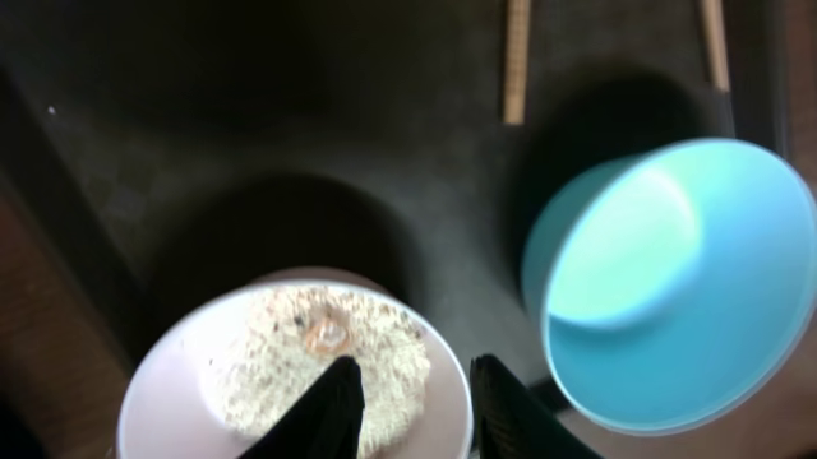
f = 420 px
**Question:** Is the separation between the light blue bowl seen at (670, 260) and the tool tip below 200 millimetres? Write 1 for yes and 0 for no.
**Answer:** 1

